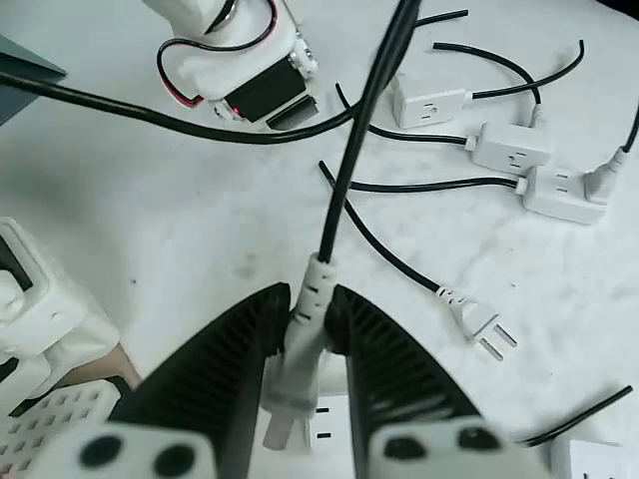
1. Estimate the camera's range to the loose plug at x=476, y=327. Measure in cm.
Somewhere near 26.0 cm.
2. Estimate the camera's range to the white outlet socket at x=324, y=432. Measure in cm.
Somewhere near 22.7 cm.
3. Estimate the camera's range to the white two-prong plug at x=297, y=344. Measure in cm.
Somewhere near 12.9 cm.
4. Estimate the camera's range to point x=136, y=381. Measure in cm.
Somewhere near 25.2 cm.
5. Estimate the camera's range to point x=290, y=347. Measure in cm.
Somewhere near 12.9 cm.
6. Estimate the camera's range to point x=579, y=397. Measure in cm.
Somewhere near 24.9 cm.
